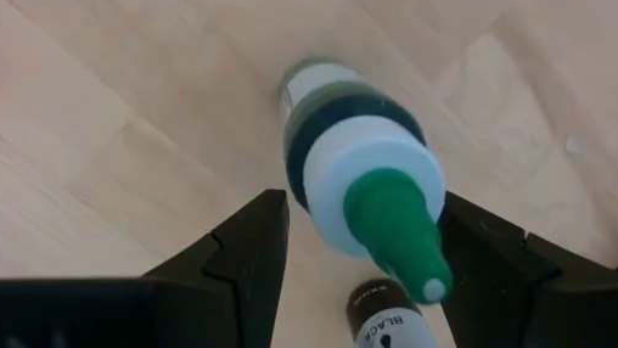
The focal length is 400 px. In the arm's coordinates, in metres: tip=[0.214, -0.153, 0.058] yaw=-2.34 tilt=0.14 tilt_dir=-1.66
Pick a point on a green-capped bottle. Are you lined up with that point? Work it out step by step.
Green-capped bottle: pixel (352, 147)
Spot straight below the gripper: (353, 197)
Offset right in the image ≈ -0.006 m
Offset up in the image ≈ 0.023 m
Image right, in the arm's axes = (cos(yaw), sin(yaw)) = (cos(-2.34), sin(-2.34)) = (-0.696, -0.718)
Image up, in the arm's axes = (-sin(yaw), cos(yaw)) = (0.718, -0.696)
Move = offset right × image right + offset up × image up = -0.006 × (-0.696, -0.718) + 0.023 × (0.718, -0.696) = (0.021, -0.012) m
Goal = tip + move = (0.214, -0.153) + (0.021, -0.012) = (0.235, -0.165) m
Length of the move = √(0.021² + (-0.012)²) = 0.024 m
Lined up (within 0.02 m)? 0.024 ≥ 0.02, so no
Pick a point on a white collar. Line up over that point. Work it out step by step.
White collar: pixel (346, 184)
Spot straight below the gripper: (353, 197)
Offset right in the image ≈ -0.008 m
Offset up in the image ≈ 0.016 m
Image right, in the arm's axes = (cos(yaw), sin(yaw)) = (cos(-2.34), sin(-2.34)) = (-0.696, -0.718)
Image up, in the arm's axes = (-sin(yaw), cos(yaw)) = (0.718, -0.696)
Move = offset right × image right + offset up × image up = -0.008 × (-0.696, -0.718) + 0.016 × (0.718, -0.696) = (0.017, -0.005) m
Goal = tip + move = (0.214, -0.153) + (0.017, -0.005) = (0.231, -0.158) m
Length of the move = √(0.017² + (-0.005)²) = 0.018 m
Lined up before moving (within 0.02 m)? 0.018 < 0.02, so yes
